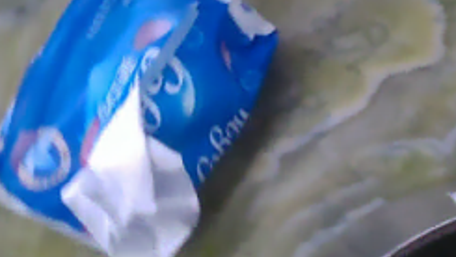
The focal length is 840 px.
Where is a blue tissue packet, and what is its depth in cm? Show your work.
Position in the image: (127, 114)
Edge pixels: (35, 56), (222, 154)
Span in pixels = sqrt((222 - 35)^2 + (154 - 56)^2) = 211 px
True span: about 10.6 cm
Depth = focal length * true span / span in pixels = 840 * 10.6 / 211 = 42.2 cm
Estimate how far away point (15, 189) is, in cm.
41.8
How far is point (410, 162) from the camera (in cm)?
46.4
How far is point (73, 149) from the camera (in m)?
0.413
